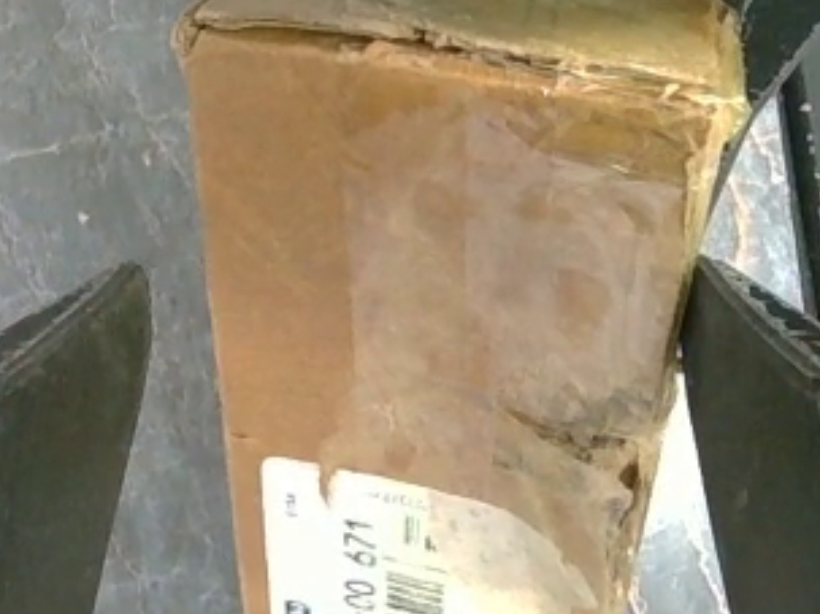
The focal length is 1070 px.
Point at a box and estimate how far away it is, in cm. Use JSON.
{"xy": [469, 90], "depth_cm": 13.3}
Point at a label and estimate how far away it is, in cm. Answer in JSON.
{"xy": [401, 585], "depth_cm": 18.5}
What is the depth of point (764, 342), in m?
0.119
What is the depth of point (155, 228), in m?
0.321
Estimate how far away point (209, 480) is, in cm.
31.6
